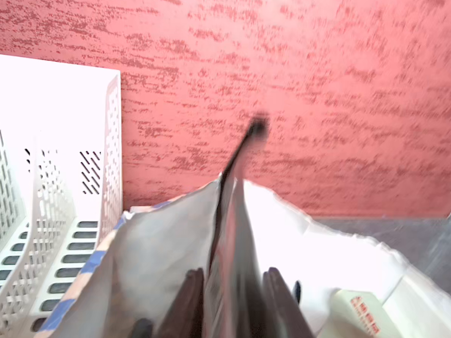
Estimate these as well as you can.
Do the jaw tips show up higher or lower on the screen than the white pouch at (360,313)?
Higher.

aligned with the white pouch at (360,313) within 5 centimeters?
No.

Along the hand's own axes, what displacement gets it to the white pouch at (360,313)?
Right: 8.2 centimeters / down: 8.3 centimeters / forward: 3.7 centimeters.

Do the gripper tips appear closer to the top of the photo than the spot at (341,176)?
No.

